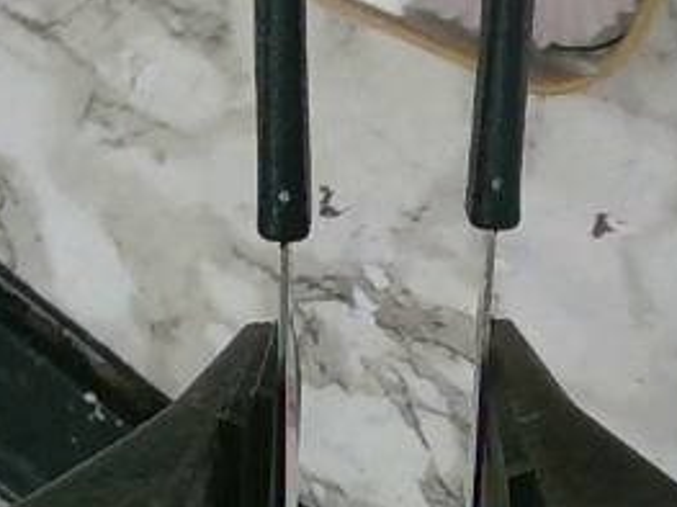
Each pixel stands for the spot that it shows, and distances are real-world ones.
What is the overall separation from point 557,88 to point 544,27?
3.0cm

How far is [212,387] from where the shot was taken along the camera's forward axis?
11.4 cm

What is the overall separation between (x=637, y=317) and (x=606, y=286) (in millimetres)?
12

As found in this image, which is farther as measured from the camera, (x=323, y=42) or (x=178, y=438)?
(x=323, y=42)

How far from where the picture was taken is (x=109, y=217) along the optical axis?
0.322m

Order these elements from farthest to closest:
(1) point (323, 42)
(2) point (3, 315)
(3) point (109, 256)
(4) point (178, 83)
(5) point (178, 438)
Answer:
(2) point (3, 315) > (3) point (109, 256) > (4) point (178, 83) > (1) point (323, 42) > (5) point (178, 438)

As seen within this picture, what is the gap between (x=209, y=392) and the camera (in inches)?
4.40

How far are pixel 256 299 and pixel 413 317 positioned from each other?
5.0cm

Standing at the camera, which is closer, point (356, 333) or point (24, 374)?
point (356, 333)

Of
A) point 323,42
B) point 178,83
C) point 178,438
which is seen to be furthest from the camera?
point 178,83

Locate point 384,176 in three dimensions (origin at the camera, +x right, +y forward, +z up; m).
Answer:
(0.013, 0.284, 0.022)

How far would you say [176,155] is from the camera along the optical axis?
0.305 meters

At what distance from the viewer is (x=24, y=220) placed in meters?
0.334

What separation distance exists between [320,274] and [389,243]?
0.98 inches

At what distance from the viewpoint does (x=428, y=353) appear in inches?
11.81

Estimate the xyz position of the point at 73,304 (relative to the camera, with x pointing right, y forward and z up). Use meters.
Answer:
(-0.086, 0.339, -0.016)

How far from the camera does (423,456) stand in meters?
0.314

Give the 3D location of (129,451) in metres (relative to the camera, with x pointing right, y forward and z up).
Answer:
(-0.019, 0.096, -0.018)

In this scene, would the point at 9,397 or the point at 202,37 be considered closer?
the point at 202,37

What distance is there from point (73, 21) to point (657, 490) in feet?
0.846

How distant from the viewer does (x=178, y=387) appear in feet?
1.106

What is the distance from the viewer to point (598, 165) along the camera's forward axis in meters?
0.262

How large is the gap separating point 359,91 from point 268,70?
0.158 m
